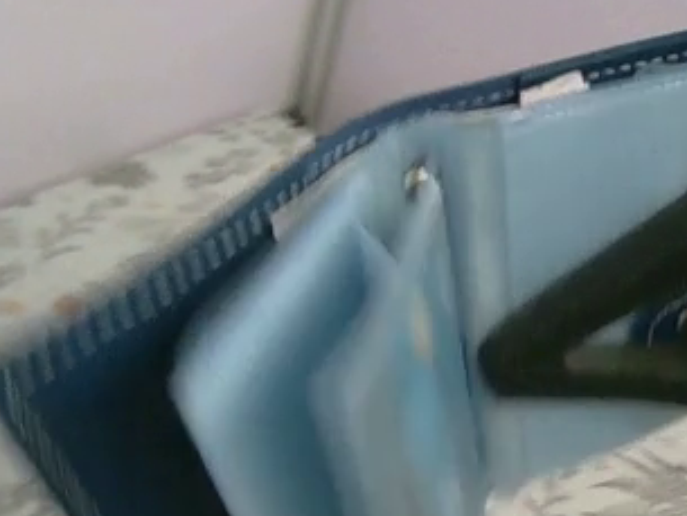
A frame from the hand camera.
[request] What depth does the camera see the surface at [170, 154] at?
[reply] 88.4 centimetres.
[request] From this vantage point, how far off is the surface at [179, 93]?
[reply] 88.5 centimetres.
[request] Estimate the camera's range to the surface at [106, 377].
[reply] 15.3 centimetres.
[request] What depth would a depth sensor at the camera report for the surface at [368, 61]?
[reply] 99.8 centimetres.
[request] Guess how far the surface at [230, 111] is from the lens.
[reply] 96.3 centimetres.
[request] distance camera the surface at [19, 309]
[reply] 67.8 centimetres.
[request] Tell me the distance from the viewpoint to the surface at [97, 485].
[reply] 15.7 centimetres.
